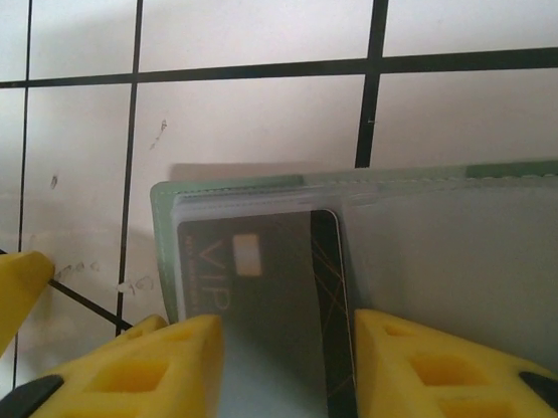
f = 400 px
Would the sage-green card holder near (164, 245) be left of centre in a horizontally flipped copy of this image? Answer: no
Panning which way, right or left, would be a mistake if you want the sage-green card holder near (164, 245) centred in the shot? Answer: right
